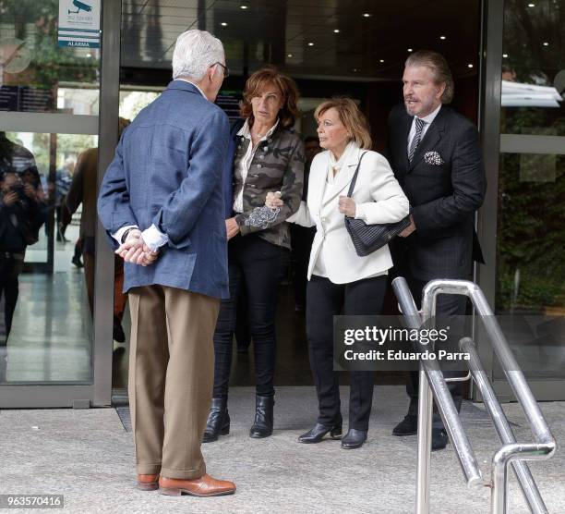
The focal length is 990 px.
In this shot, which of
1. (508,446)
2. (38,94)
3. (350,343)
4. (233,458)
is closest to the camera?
(508,446)

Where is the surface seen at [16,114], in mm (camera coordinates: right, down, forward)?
(-1382, -740, 5137)

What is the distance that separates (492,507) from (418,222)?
237 cm

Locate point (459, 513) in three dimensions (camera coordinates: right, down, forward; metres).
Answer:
(0.64, 0.93, 3.59)

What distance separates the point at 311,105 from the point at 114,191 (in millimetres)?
13642

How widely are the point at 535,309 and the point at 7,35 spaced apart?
3379mm

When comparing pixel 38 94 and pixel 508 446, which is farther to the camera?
pixel 38 94

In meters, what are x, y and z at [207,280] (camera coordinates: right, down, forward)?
(-0.27, 0.08, 3.57)

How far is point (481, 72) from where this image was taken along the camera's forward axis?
18.6 ft

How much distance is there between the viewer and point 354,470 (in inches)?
162

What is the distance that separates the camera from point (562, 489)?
12.9 feet

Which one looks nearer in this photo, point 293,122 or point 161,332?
point 161,332

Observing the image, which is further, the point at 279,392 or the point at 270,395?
the point at 279,392

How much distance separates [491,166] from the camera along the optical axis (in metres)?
5.65

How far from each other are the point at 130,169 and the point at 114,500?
1.21m

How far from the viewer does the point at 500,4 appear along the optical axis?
557 cm

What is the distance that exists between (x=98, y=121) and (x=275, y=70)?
112 cm

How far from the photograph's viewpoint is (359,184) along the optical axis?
14.6ft

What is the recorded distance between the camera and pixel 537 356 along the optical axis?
19.5 ft

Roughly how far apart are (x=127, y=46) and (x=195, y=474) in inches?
446

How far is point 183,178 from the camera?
3576mm

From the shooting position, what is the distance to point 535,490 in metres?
2.62

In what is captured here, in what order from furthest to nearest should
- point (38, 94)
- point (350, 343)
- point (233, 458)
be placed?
point (38, 94), point (233, 458), point (350, 343)
